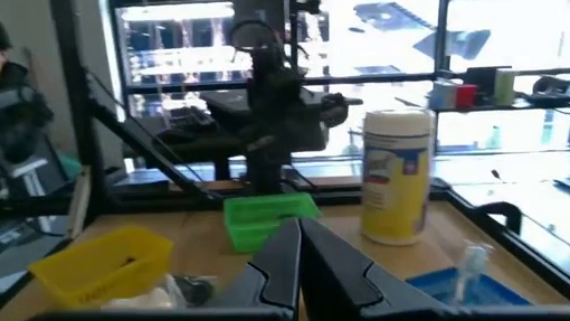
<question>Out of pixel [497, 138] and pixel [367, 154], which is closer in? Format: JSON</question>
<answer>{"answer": "pixel [367, 154]"}</answer>
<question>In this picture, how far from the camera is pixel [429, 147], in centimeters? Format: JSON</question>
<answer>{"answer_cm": 55.5}</answer>
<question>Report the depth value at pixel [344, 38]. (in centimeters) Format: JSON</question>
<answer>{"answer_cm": 341.7}</answer>
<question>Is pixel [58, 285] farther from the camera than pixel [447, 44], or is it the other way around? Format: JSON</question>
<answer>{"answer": "pixel [447, 44]"}</answer>
